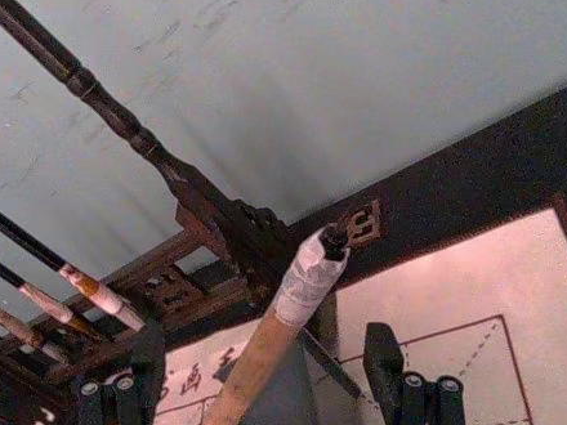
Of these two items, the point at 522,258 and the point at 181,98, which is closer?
the point at 522,258

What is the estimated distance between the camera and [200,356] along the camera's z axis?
0.385m

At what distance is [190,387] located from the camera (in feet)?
1.218

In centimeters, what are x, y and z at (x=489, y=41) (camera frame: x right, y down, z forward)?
(12.6, -10.5, 31.5)

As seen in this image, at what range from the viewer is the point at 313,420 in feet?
0.688

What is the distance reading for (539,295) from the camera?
24.7cm

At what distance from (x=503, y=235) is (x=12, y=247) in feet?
1.471

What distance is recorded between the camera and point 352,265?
1.143ft

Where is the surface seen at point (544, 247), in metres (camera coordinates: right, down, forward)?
(0.127, 0.017, 0.260)

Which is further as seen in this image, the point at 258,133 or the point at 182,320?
the point at 258,133

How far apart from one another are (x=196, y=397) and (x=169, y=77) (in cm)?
22.6

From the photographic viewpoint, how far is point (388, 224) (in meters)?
0.349

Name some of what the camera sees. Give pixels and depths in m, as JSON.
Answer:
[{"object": "handle", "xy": [266, 366], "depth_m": 0.185}]

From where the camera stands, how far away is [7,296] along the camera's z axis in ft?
1.844

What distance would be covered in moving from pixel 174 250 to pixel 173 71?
0.132 metres

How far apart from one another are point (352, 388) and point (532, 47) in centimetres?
22.9

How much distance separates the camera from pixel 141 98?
362mm
